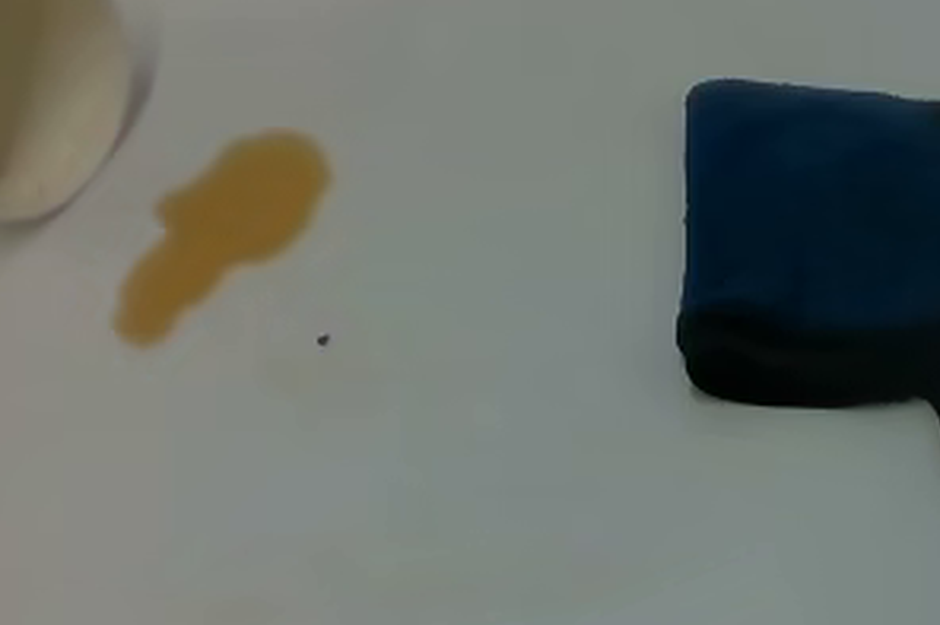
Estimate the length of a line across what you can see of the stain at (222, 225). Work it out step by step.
True size ≈ 8.3 cm
Edges: (118, 306), (319, 151)
Size in pixels = sqrt((319 - 118)^2 + (306 - 151)^2) = 254 px
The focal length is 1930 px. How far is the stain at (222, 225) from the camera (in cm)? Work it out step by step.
Distance = focal length * true size / size in pixels = 1930 * 8.3 / 254 = 63.1 cm
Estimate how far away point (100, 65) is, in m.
0.64
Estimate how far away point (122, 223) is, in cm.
62.5
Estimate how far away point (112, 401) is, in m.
0.59
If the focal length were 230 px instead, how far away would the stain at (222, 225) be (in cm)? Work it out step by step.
Distance = focal length * true size / size in pixels = 230 * 8.3 / 254 = 7.5 cm
